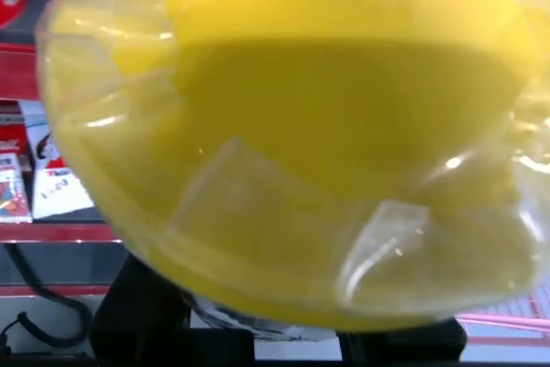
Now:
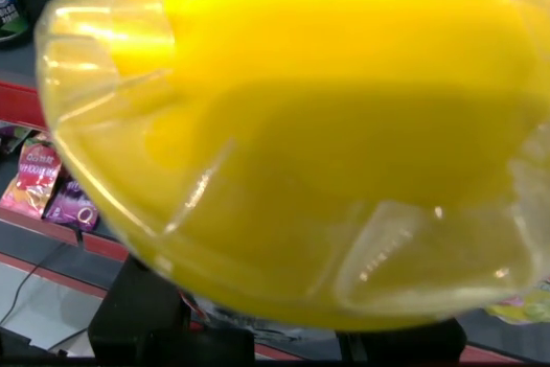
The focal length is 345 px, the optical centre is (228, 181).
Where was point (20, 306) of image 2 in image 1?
out of view
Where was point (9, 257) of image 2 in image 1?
out of view
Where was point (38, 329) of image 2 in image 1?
out of view
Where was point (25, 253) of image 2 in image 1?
out of view
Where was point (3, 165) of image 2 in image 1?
out of view
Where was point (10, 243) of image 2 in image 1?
out of view
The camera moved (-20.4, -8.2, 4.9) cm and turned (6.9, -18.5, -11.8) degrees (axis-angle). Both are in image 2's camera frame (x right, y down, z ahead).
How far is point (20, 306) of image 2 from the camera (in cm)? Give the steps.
Same point in image 1: out of view, so can't triangulate
Depth ≈ 105.6 cm
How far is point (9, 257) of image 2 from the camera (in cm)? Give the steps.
Same point in image 1: out of view, so can't triangulate
Depth ≈ 107.1 cm
